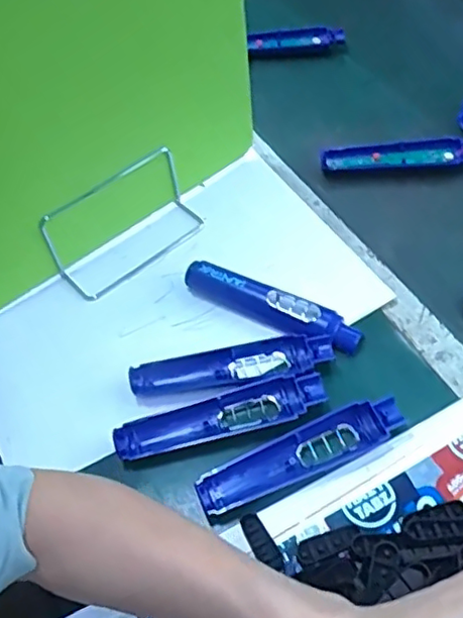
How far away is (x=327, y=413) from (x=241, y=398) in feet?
0.24

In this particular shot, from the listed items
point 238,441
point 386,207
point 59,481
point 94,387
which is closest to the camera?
point 59,481

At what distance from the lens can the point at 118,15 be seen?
42.7 centimetres

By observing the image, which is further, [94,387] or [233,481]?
[94,387]

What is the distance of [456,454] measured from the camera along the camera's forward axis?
0.47 m

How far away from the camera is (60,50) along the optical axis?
1.371 ft

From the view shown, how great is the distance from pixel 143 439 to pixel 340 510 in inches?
6.56

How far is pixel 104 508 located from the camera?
37.0 centimetres

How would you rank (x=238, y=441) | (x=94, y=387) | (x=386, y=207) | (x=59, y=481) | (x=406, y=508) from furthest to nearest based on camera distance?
1. (x=386, y=207)
2. (x=94, y=387)
3. (x=238, y=441)
4. (x=406, y=508)
5. (x=59, y=481)

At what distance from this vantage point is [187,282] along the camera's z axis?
0.60 meters

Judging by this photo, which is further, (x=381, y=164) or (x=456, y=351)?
(x=381, y=164)

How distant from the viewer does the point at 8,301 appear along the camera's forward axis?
1.952ft

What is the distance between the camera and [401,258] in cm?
62.4

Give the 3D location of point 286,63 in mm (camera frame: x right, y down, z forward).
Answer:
(74, -325, 840)

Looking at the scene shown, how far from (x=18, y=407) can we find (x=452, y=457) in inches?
14.39

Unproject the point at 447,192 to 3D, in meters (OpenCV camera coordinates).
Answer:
(0.229, -0.123, 0.661)

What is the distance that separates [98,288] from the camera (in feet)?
2.03

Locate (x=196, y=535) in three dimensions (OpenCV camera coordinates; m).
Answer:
(-0.020, 0.128, 0.347)

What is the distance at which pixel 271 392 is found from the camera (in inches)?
20.30

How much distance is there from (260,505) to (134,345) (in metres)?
0.19

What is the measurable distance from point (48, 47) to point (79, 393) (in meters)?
0.28

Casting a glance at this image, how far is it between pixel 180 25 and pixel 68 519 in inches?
15.05

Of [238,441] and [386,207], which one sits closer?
[238,441]
